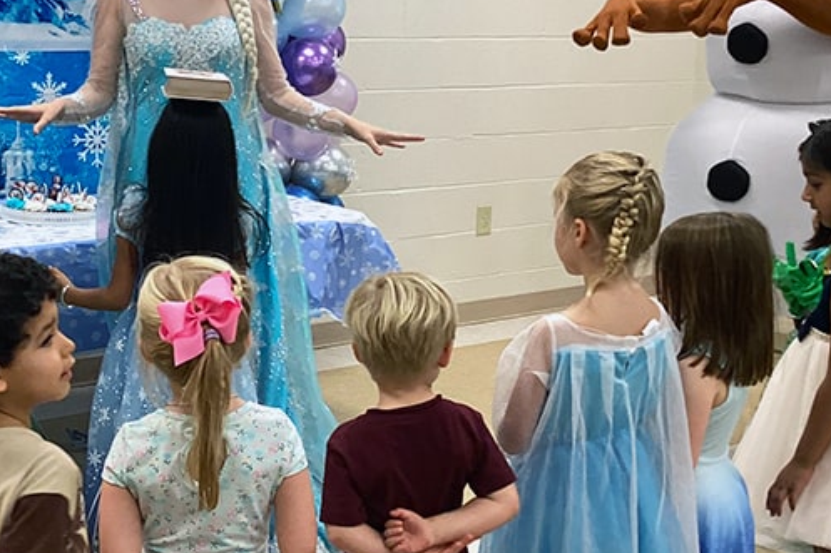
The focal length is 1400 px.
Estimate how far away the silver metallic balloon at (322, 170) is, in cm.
433.2
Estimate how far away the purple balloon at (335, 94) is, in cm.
444.1
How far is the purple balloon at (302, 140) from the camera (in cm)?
430.5
